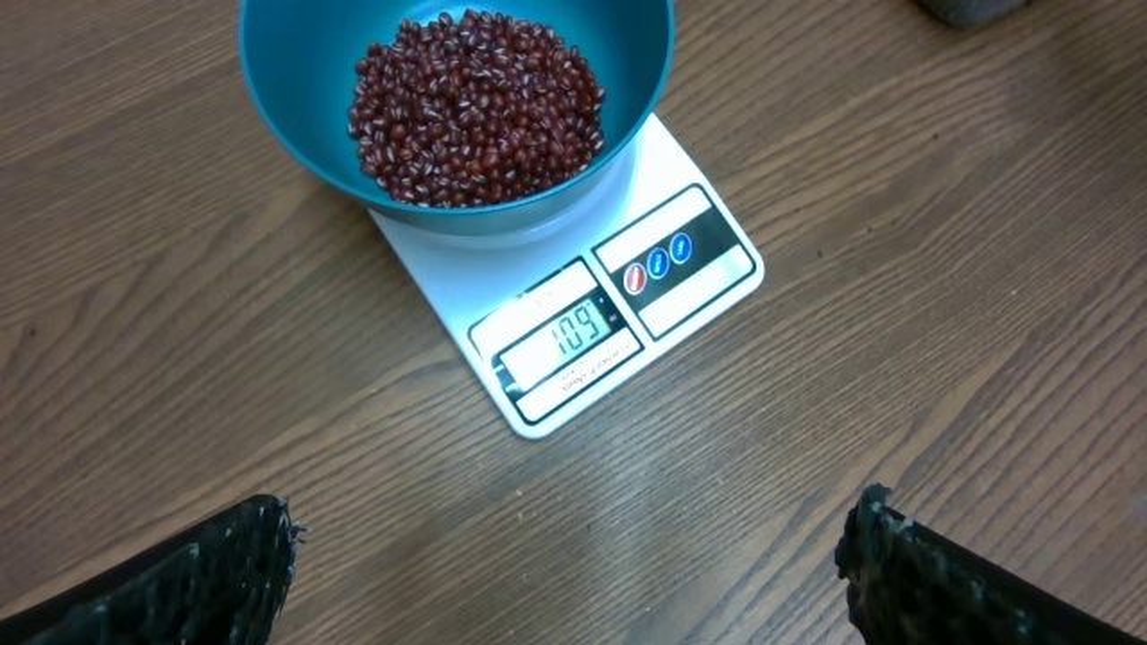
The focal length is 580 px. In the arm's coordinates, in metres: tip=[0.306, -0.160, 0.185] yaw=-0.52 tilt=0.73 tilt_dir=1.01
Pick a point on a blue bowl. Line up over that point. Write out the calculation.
Blue bowl: at (305, 36)
Where the gripper would land: (557, 501)
Gap right in the picture ~ -0.113 m
Gap up in the picture ~ 0.190 m
Picture right, in the arm's axes = (cos(yaw), sin(yaw)) = (cos(-0.52), sin(-0.52)) = (0.868, -0.497)
Picture up, in the arm's axes = (-sin(yaw), cos(yaw)) = (0.497, 0.868)
Move = gap right * picture right + gap up * picture up = -0.113 * (0.868, -0.497) + 0.190 * (0.497, 0.868) = (-0.004, 0.221) m
Target = tip + move = (0.306, -0.160) + (-0.004, 0.221) = (0.302, 0.061) m
Distance to move = sqrt((-0.004)**2 + 0.221**2) = 0.221 m
Lined up to begin with (within 0.02 m)? 0.221 >= 0.02, so no
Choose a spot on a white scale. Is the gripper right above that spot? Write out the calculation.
White scale: at (567, 298)
Where the gripper would land: (557, 501)
Gap right in the picture ~ 0.002 m
Gap up in the picture ~ 0.095 m
Picture right, in the arm's axes = (cos(yaw), sin(yaw)) = (cos(-0.52), sin(-0.52)) = (0.868, -0.497)
Picture up, in the arm's axes = (-sin(yaw), cos(yaw)) = (0.497, 0.868)
Move = gap right * picture right + gap up * picture up = 0.002 * (0.868, -0.497) + 0.095 * (0.497, 0.868) = (0.049, 0.081) m
Target = tip + move = (0.306, -0.160) + (0.049, 0.081) = (0.355, -0.079) m
Distance to move = sqrt(0.049**2 + 0.081**2) = 0.095 m
Lined up (within 0.02 m)? 0.095 >= 0.02, so no
